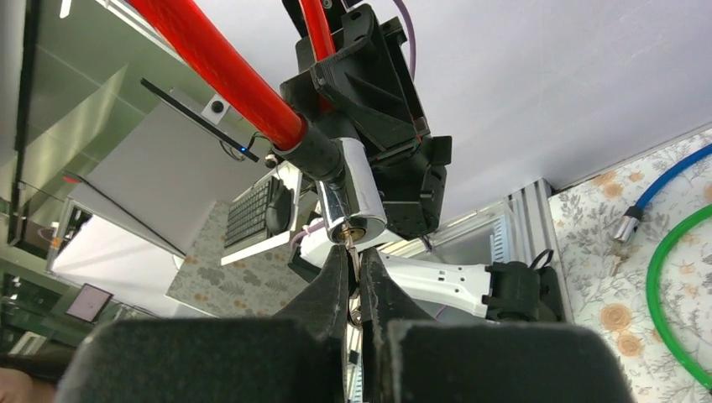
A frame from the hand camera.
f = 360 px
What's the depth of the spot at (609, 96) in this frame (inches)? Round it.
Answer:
23
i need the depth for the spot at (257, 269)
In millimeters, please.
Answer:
2220
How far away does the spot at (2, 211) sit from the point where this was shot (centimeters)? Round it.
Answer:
373
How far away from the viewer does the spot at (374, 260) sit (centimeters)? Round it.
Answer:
12
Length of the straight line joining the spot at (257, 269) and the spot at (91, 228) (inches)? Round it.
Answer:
45
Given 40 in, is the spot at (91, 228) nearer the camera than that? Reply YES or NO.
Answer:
NO
